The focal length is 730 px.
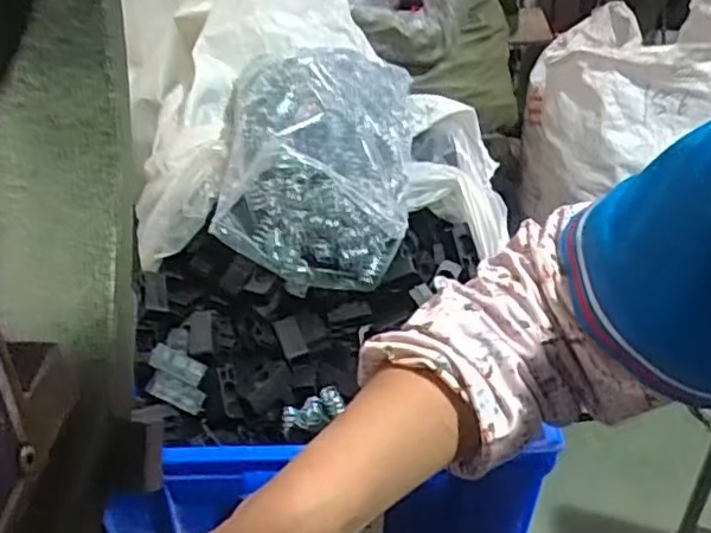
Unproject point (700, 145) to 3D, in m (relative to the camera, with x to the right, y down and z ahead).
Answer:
(0.128, -0.045, 0.271)

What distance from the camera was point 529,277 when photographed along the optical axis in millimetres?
345

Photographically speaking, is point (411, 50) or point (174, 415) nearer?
point (174, 415)

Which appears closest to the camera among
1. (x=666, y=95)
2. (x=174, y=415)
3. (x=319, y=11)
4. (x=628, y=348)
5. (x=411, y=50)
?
(x=628, y=348)

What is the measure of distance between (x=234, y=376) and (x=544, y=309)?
332mm

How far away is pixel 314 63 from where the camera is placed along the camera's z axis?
25.77 inches

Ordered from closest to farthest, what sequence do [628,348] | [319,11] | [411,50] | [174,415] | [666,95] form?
1. [628,348]
2. [174,415]
3. [319,11]
4. [666,95]
5. [411,50]

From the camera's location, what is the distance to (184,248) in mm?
633

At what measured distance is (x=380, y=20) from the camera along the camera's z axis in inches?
89.13

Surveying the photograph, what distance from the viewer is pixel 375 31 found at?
2372mm

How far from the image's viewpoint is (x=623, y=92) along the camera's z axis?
5.345 feet

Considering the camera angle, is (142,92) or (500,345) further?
(142,92)

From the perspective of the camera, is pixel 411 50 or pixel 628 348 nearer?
pixel 628 348

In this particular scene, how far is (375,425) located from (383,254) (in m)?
0.323

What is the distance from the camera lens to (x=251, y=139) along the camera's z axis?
1.977 ft

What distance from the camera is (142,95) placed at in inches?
32.16

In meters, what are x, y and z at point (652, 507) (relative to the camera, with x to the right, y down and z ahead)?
(0.683, 0.555, 1.686)

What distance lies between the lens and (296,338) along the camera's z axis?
631mm

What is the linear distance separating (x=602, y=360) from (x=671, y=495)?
1.549 m

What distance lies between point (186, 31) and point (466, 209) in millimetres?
341

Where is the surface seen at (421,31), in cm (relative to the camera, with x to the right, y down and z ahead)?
(21.0, -75.3, 234.3)

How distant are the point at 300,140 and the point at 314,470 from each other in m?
0.347

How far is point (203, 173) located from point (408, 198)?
186mm
